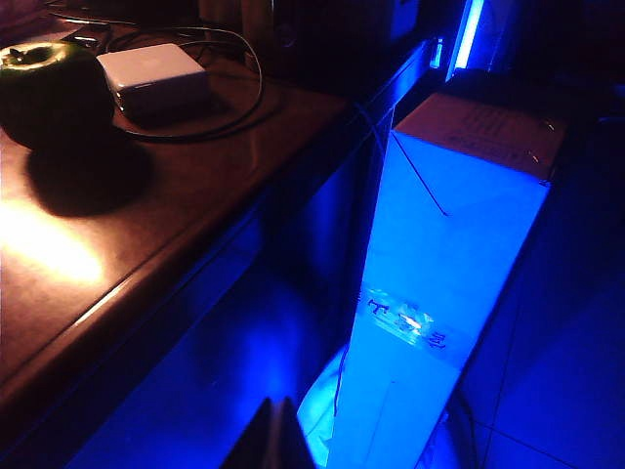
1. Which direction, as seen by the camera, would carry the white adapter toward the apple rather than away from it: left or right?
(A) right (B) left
(B) left
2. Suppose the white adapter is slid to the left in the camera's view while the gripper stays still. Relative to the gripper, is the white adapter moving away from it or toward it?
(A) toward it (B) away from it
(B) away from it
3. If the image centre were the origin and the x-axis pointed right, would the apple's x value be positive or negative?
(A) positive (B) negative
(B) negative
